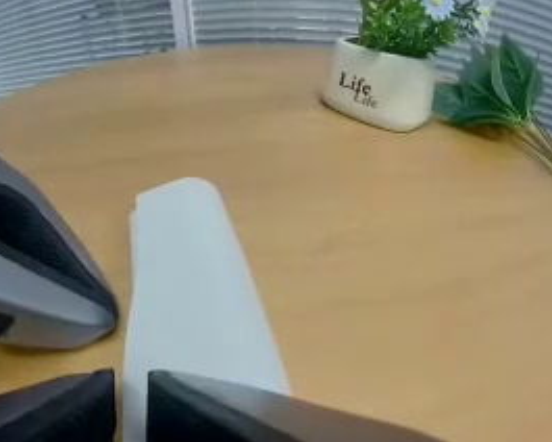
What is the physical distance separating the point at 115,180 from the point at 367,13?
335mm

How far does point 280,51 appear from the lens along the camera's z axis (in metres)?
0.622

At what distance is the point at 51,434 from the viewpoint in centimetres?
5.5

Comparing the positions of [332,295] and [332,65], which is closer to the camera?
[332,295]

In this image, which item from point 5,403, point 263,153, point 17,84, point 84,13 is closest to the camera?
point 5,403

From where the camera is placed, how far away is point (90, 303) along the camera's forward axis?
0.407 feet

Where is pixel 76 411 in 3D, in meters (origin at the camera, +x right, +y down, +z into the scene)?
(-0.051, 0.057, 0.070)

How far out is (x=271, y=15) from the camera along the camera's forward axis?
2.155 feet

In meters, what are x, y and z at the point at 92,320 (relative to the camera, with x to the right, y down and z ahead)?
(-0.079, 0.048, 0.123)

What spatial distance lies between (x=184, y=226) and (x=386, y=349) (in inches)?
5.10

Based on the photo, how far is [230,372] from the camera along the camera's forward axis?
0.133m

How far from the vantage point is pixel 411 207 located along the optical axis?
26.8 cm

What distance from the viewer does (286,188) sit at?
0.877 feet

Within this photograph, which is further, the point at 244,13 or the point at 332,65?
the point at 244,13

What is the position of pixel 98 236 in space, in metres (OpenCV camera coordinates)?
(-0.122, 0.012, 0.198)

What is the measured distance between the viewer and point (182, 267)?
0.512 ft

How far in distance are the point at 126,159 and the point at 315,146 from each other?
0.187 m

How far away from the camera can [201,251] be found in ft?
0.540

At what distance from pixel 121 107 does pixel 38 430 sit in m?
0.420

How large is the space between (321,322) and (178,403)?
0.361ft

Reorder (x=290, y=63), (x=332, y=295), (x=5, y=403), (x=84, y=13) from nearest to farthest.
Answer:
(x=5, y=403), (x=332, y=295), (x=290, y=63), (x=84, y=13)

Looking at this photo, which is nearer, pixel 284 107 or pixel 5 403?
pixel 5 403

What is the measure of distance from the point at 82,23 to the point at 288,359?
0.909 meters
